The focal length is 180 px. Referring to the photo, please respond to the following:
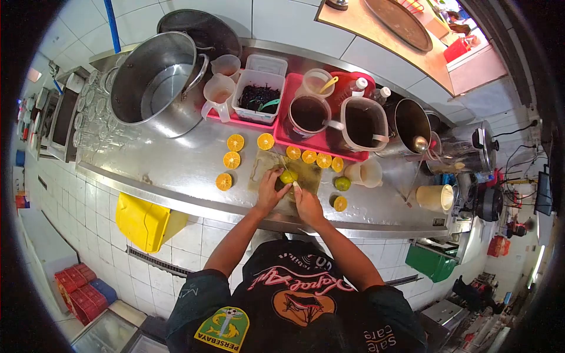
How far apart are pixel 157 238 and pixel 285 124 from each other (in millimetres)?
929

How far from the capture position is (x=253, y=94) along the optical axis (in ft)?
1.888

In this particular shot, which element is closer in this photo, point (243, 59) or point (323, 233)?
point (323, 233)

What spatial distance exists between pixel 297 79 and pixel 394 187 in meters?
0.613

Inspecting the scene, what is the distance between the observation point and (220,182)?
576 mm

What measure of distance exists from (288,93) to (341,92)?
0.184 metres

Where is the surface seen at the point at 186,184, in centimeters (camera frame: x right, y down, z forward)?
(-36.3, 4.8, 57.9)

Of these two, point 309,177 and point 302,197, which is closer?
point 302,197

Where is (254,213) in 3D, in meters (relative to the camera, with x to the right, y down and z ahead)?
(-0.100, 0.127, 0.539)

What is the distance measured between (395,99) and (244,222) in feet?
2.323

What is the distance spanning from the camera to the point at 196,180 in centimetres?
59.0

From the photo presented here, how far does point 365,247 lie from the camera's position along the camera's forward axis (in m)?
1.546

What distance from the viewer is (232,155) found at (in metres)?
0.586

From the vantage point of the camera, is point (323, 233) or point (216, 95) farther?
point (216, 95)

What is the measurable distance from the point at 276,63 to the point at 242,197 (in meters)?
0.484

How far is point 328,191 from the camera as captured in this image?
66.6 cm

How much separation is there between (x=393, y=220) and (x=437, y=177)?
384mm

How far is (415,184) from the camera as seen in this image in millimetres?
734

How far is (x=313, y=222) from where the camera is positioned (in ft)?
1.607

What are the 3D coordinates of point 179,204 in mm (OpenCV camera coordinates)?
(-394, 121, 572)

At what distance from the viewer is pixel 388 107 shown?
23.30 inches
